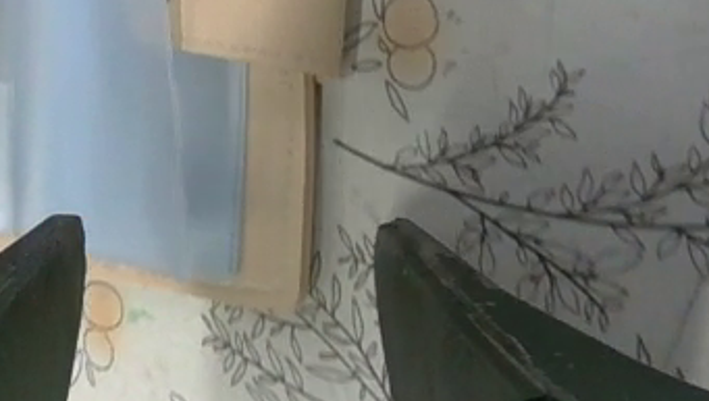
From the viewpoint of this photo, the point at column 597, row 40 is 14 cm away.
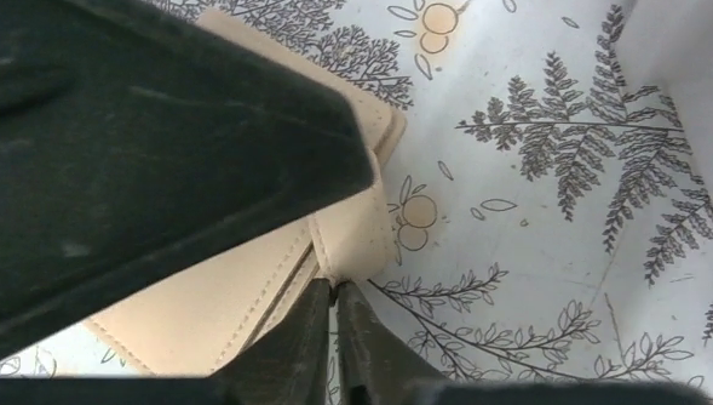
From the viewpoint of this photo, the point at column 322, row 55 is 17 cm away.
